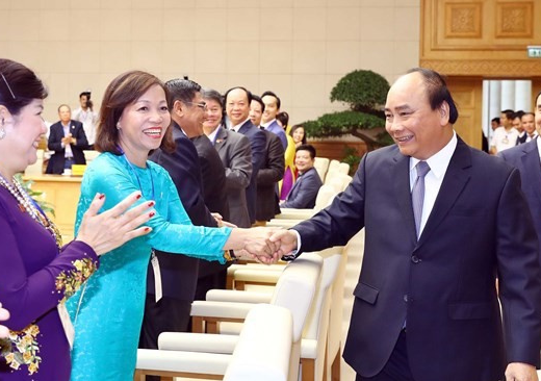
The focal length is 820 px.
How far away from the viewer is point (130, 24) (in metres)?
14.9

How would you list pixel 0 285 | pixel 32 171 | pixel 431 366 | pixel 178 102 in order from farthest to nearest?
1. pixel 32 171
2. pixel 178 102
3. pixel 431 366
4. pixel 0 285

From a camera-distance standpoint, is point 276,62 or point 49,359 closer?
point 49,359

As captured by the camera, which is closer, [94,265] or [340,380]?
[94,265]

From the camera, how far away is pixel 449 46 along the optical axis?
14.0 m

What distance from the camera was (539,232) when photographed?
3744 mm

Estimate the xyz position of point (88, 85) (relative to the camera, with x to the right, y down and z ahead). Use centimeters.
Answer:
(-333, -192, 1501)

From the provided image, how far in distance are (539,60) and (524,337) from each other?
40.1 ft

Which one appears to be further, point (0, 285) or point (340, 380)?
point (340, 380)

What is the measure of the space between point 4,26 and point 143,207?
14.2m

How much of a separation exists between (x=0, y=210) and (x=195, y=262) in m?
1.75

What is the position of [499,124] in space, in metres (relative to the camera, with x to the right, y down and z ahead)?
(4.03, -1.16, 14.39)

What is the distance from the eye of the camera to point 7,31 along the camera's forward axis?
15215 millimetres

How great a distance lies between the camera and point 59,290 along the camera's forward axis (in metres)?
1.95

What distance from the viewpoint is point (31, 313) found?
1.89 m

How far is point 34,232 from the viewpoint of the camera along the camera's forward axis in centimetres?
202

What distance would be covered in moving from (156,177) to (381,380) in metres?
1.03

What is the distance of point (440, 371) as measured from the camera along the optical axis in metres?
2.40

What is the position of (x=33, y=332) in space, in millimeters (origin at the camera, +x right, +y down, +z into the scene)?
(-581, 349, 2012)

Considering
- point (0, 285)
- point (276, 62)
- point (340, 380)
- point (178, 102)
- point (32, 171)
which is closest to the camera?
point (0, 285)

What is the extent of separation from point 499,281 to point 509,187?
0.29m

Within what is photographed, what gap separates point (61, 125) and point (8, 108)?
10.2 m

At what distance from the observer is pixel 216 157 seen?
423cm
